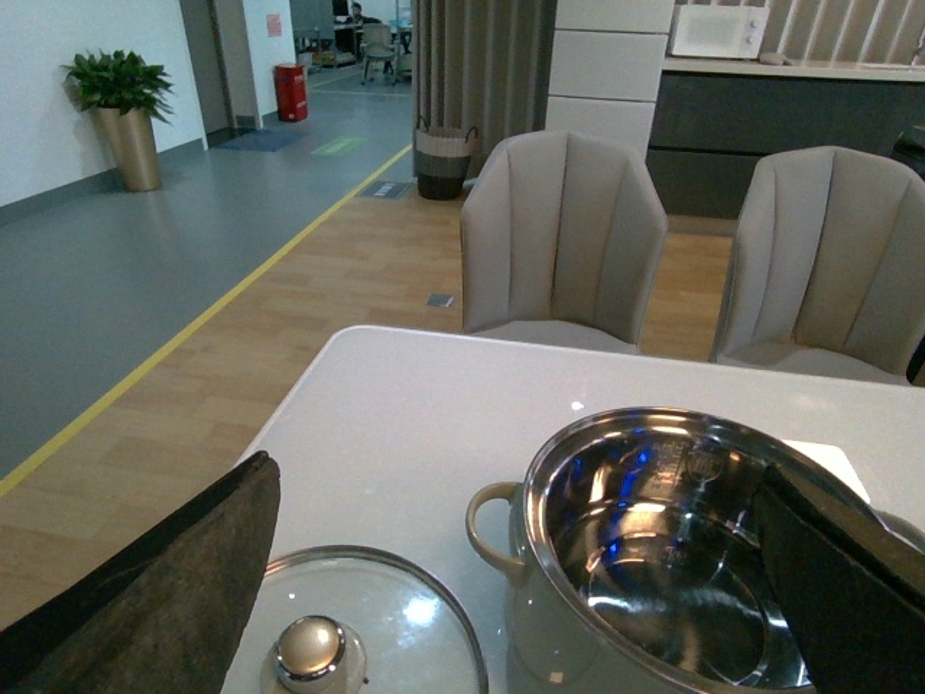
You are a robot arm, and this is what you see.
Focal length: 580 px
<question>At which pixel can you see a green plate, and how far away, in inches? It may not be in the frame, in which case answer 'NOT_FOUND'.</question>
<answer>NOT_FOUND</answer>
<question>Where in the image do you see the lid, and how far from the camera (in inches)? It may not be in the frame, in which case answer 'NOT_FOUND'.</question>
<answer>[392, 609], 18.3 inches</answer>
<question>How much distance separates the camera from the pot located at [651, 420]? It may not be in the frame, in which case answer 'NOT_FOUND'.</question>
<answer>17.8 inches</answer>
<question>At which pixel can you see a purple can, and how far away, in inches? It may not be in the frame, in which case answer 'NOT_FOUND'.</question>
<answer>NOT_FOUND</answer>
